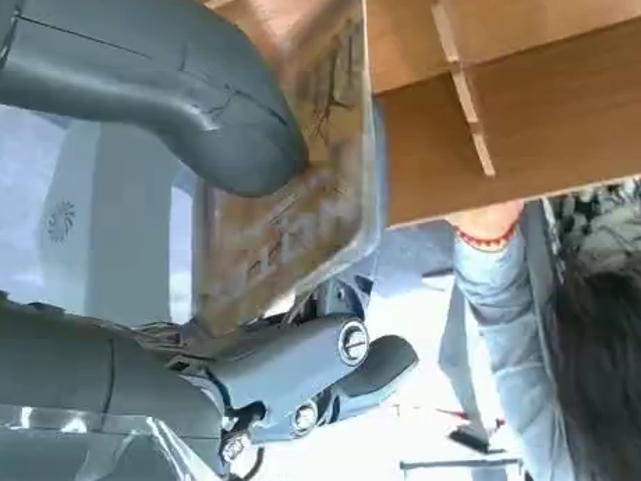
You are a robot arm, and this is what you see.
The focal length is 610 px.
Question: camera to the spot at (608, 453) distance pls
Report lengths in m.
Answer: 0.650 m, roughly.

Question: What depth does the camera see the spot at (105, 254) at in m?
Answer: Depth: 1.110 m.

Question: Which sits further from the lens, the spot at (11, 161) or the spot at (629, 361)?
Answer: The spot at (11, 161) is deeper.

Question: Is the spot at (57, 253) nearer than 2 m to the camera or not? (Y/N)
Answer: Y

